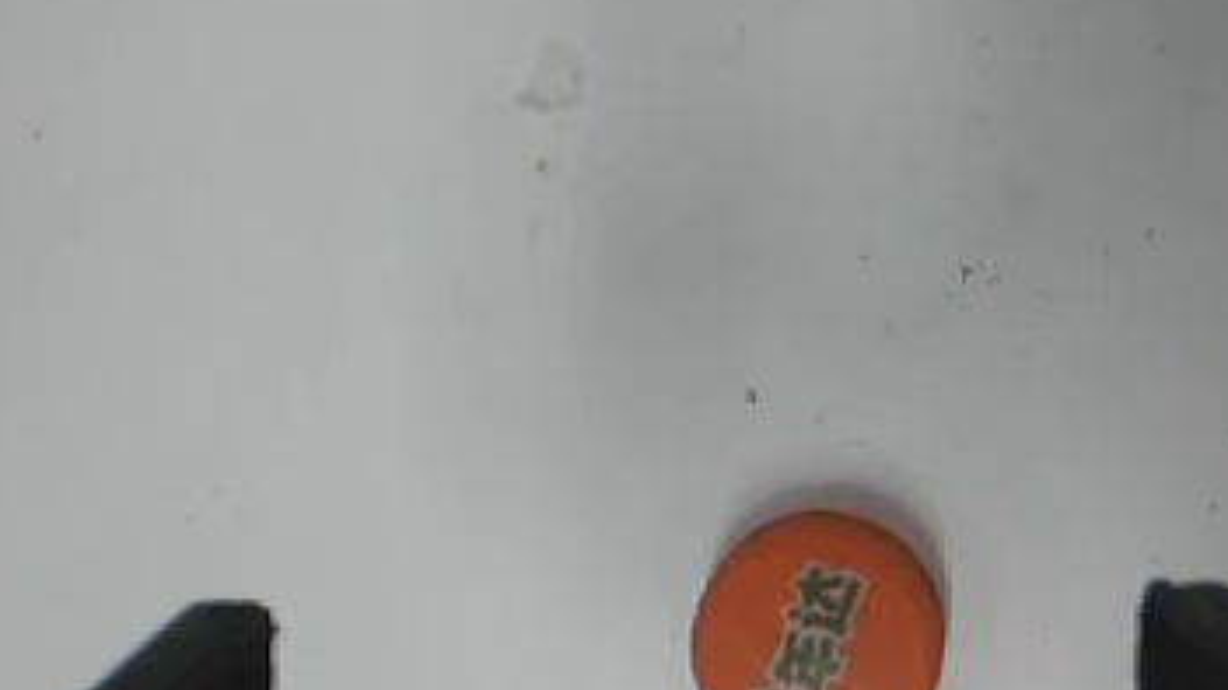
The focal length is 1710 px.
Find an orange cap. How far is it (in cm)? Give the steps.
Position in the image: (823, 614)
Edge pixels: (694, 644), (942, 644)
Size in the image = 942 - 694 = 248 px
Actual size ≈ 2.9 cm
Distance = focal length × actual size / size in the image = 1710 × 2.9 / 248 = 20.0 cm
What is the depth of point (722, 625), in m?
0.199
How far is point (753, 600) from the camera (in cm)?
19.8
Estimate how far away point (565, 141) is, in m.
0.206
